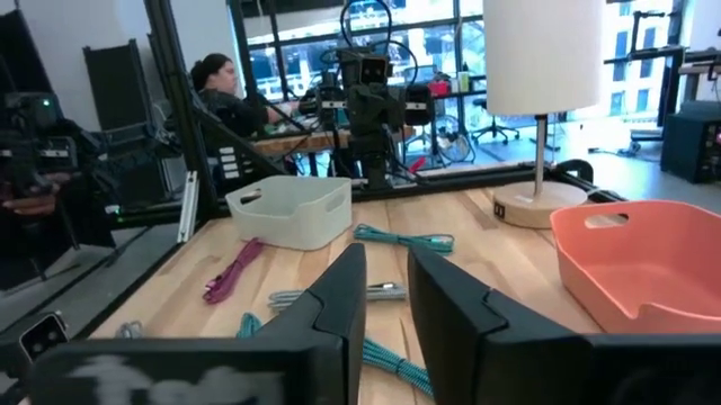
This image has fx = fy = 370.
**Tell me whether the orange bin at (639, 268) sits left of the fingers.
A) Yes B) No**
B

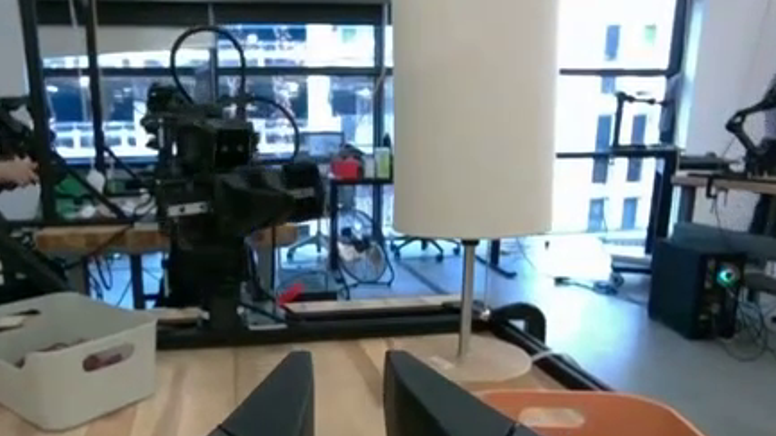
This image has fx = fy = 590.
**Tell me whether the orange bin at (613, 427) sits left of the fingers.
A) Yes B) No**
B

